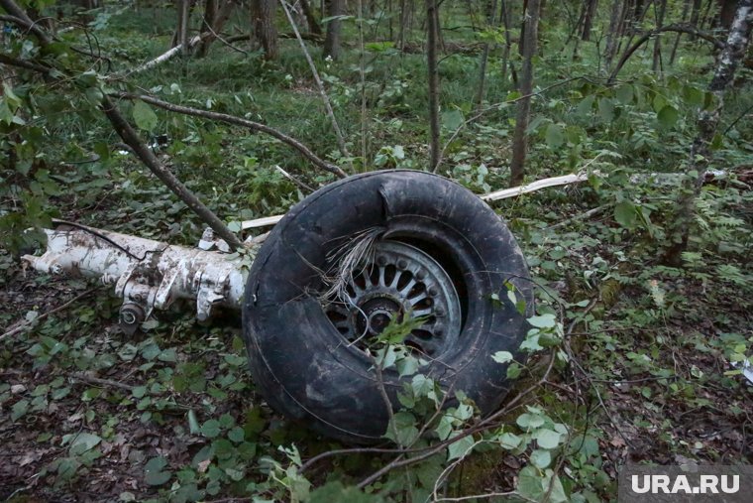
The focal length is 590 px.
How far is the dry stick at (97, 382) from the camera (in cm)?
301.6
